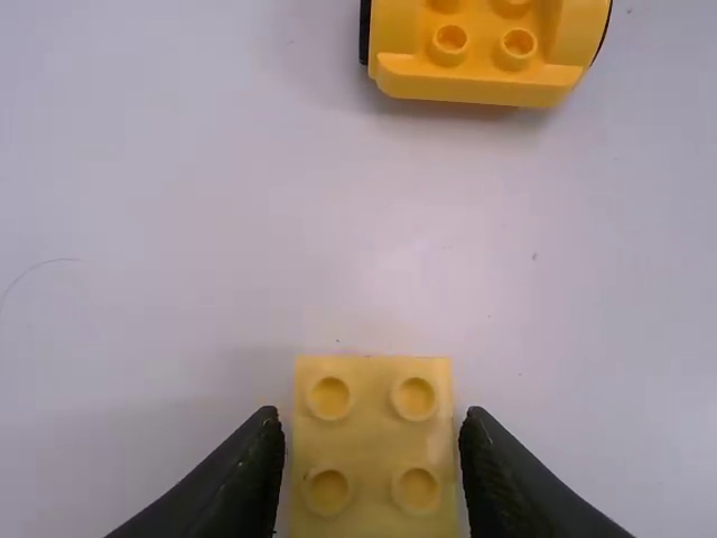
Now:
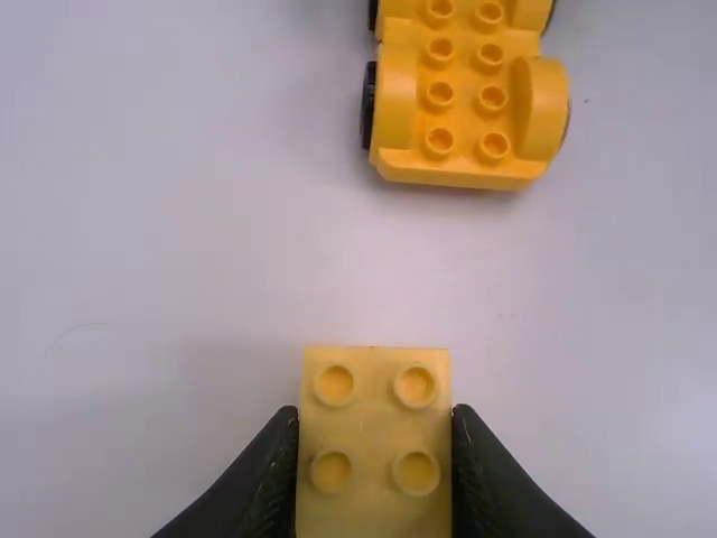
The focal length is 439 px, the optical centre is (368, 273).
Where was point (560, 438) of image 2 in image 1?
[602, 402]
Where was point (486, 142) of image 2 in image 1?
[508, 43]
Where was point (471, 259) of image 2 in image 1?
[491, 191]
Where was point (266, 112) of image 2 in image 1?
[253, 32]
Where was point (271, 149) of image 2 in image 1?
[259, 72]
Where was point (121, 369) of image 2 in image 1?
[86, 317]
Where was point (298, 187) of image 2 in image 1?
[289, 114]
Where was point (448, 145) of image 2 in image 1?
[461, 44]
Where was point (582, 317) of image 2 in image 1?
[627, 259]
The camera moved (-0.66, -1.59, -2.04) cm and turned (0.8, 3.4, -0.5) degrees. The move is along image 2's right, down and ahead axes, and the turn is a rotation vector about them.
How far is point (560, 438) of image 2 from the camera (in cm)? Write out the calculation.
In image 1: (602, 402)
Lens distortion: small
Corrected for the turn = (602, 402) rotated by (-0.8, -3.4, 0.5) degrees = (569, 407)
Shift in y = 407 - 438 = -31 px
Pixels from centre = 407 - 273 = 134 px
Depth = (focal length * move down - pixels from centre * move ahead) / shift = (439 * (-1.59) - 134 * (-2.04)) / (-31) = (-698.01 - (-273.36)) / (-31) = -424.65 / (-31) = 13.7 cm
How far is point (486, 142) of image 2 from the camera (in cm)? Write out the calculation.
In image 1: (508, 43)
Lens distortion: small
Corrected for the turn = (508, 43) rotated by (-0.8, -3.4, 0.5) degrees = (481, 56)
Shift in y = 56 - 142 = -86 px
Pixels from centre = 56 - 273 = -217 px
Depth = (focal length * move down - pixels from centre * move ahead) / shift = (439 * (-1.59) - (-217) * (-2.04)) / (-86) = (-698.01 - 442.68) / (-86) = -1140.69 / (-86) = 13.3 cm
